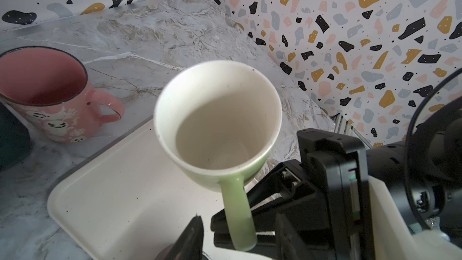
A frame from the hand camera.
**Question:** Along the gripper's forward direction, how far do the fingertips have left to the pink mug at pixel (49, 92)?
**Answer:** 200 millimetres

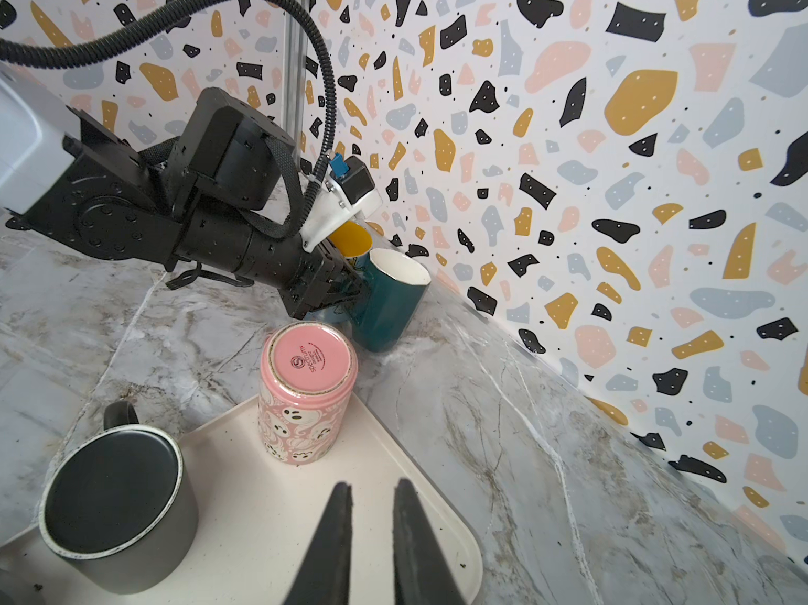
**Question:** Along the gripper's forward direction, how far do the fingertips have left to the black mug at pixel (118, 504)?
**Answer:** 90 millimetres

